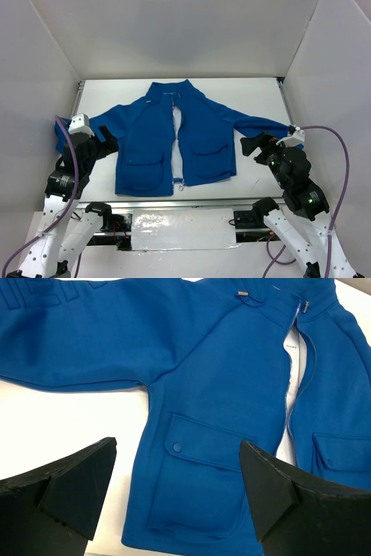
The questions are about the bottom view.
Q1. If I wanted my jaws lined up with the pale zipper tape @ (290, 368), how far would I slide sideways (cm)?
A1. 21.4 to the right

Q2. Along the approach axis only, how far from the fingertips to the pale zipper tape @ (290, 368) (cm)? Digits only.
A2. 28.7

